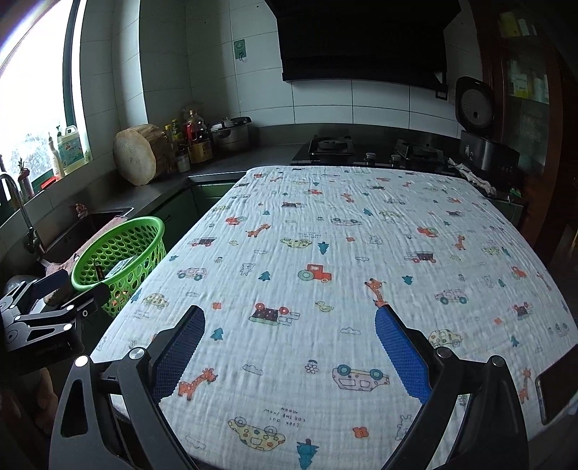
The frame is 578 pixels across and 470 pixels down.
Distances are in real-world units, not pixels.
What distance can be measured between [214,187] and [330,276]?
2.436 ft

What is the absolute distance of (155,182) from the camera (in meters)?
0.892

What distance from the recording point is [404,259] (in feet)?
1.006

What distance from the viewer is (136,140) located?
0.738 meters

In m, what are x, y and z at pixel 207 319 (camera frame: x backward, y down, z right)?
(-0.253, 0.091, -0.100)

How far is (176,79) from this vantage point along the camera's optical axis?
91.8cm

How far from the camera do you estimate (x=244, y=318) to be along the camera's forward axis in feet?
0.830

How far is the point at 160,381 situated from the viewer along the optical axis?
0.060 metres

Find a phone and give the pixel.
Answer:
(556, 390)

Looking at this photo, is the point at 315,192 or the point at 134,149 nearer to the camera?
the point at 315,192

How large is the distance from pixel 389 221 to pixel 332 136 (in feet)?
3.021

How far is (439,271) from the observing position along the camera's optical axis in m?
0.276

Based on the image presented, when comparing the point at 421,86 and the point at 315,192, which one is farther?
the point at 421,86

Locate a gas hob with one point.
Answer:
[365, 148]

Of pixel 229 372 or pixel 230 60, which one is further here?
pixel 230 60

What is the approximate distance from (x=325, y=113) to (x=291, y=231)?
995 millimetres

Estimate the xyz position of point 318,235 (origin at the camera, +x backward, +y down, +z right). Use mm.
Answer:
(-379, -18, 52)

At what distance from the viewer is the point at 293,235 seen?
15.21 inches

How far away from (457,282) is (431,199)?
30.0 cm
